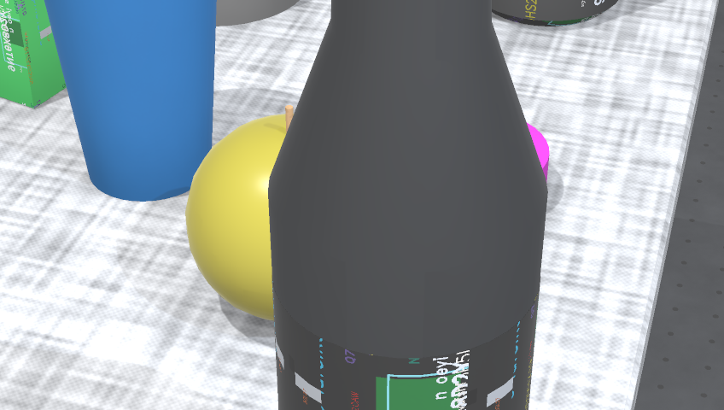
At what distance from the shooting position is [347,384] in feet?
0.959

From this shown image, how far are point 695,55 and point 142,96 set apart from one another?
0.869 feet

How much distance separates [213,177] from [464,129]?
0.623 feet

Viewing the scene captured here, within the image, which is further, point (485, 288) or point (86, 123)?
point (86, 123)

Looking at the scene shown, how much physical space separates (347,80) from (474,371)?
0.069 metres

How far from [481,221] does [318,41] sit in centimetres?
37.6

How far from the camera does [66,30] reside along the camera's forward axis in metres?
0.490

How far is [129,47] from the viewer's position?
48.6 centimetres

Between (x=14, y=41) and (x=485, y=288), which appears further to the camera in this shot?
(x=14, y=41)

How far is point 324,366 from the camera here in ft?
0.962

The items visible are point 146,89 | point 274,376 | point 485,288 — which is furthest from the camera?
point 146,89

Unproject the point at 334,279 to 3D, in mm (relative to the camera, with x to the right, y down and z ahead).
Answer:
(-6, 15, 278)

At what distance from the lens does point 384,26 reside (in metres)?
0.257

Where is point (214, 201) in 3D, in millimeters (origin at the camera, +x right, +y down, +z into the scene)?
(-47, -1, 439)

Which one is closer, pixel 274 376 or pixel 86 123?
pixel 274 376

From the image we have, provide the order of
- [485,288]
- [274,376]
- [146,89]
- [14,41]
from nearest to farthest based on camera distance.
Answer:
[485,288], [274,376], [146,89], [14,41]

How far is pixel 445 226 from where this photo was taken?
0.269 meters

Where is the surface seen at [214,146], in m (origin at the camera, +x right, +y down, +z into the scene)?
(-0.049, -0.020, 0.460)

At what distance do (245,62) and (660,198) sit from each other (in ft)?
0.656

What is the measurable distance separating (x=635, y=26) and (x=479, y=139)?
0.401 metres

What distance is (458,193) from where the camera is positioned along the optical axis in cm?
26.8

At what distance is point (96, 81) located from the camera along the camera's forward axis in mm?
498

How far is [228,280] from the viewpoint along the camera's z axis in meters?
0.443
